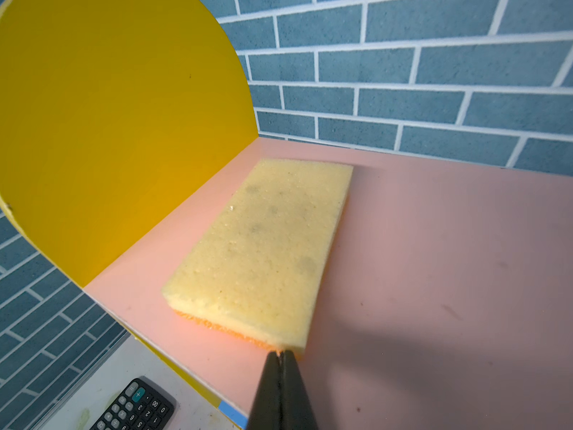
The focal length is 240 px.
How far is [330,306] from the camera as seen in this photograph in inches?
4.64

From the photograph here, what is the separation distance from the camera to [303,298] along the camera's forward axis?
101 mm

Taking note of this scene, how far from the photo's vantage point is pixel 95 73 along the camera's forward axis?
128mm

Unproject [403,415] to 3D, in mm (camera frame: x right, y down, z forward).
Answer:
(41, 67, 85)

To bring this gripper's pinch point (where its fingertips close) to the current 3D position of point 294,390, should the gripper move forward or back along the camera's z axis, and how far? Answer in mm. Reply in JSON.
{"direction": "back", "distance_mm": 21}

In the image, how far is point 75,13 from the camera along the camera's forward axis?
117 mm

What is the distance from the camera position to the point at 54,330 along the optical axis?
0.470m

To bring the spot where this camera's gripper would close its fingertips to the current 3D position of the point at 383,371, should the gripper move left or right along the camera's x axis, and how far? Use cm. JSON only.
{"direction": "right", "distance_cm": 4.3}

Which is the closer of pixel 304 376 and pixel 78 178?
pixel 304 376

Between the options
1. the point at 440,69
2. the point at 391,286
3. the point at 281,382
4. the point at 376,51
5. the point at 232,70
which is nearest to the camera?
the point at 281,382

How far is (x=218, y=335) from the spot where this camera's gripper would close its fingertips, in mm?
34

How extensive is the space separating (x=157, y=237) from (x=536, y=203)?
24.5 centimetres

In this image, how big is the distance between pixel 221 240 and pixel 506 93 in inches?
12.72

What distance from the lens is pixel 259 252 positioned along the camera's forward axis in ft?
0.393

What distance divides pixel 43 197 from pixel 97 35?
3.27 inches

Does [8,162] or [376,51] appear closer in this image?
[8,162]

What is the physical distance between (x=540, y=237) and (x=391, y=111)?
241 millimetres

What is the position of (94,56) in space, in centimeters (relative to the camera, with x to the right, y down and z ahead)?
(-10.1, -7.8, 12.6)

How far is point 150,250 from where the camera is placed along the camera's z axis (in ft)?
0.520

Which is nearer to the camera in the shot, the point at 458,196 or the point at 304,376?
the point at 304,376

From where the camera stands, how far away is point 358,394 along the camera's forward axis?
0.091 meters

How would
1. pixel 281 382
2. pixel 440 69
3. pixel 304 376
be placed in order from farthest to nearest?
pixel 440 69, pixel 304 376, pixel 281 382

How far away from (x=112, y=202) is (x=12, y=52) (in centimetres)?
7.4

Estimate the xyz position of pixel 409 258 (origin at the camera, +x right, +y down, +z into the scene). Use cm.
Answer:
(6.7, 2.2, 13.4)

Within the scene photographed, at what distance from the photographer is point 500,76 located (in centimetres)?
26.0

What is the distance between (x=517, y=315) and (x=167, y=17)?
242mm

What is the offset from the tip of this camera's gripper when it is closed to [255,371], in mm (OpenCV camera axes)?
(-9, 8, 7)
